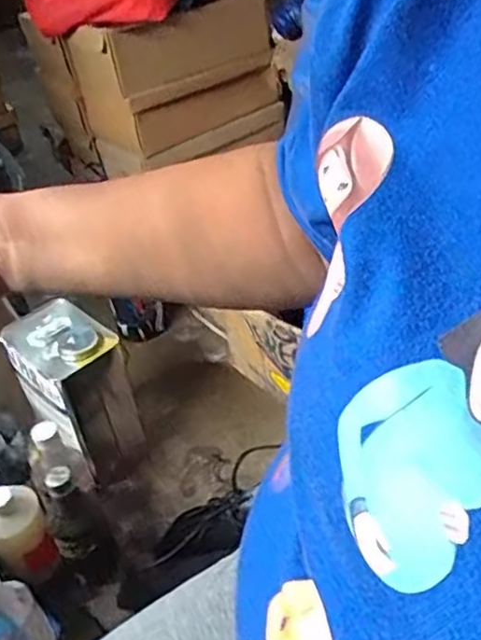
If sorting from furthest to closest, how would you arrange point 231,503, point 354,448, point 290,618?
point 231,503 > point 290,618 > point 354,448

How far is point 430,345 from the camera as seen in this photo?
17.5cm

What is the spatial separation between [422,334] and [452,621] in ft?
0.237

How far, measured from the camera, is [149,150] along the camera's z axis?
3.628 ft

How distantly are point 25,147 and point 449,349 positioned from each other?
2020 mm

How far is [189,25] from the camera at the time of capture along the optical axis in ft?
3.464

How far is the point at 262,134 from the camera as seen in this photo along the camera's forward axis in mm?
1235

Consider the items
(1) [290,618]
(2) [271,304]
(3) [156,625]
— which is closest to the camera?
(1) [290,618]

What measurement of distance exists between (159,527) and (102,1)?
794 millimetres

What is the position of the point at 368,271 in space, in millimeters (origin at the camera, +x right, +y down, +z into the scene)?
(39, -15, 192)

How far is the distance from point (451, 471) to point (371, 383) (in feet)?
0.106

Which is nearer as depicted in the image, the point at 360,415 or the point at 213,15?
the point at 360,415

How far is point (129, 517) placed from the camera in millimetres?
899

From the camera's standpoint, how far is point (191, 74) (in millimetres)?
1093

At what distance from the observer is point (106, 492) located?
92.7 cm

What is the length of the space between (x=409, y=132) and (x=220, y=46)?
1.009m

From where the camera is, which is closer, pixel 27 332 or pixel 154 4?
pixel 27 332

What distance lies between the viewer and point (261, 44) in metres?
1.169

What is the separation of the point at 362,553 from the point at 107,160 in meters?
1.157

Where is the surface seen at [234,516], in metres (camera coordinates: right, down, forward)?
(-0.007, 0.255, 0.833)

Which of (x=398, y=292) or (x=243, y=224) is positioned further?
(x=243, y=224)

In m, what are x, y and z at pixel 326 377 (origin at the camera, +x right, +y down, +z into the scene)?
(0.027, 0.018, 0.201)

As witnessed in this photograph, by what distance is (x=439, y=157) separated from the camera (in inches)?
7.70
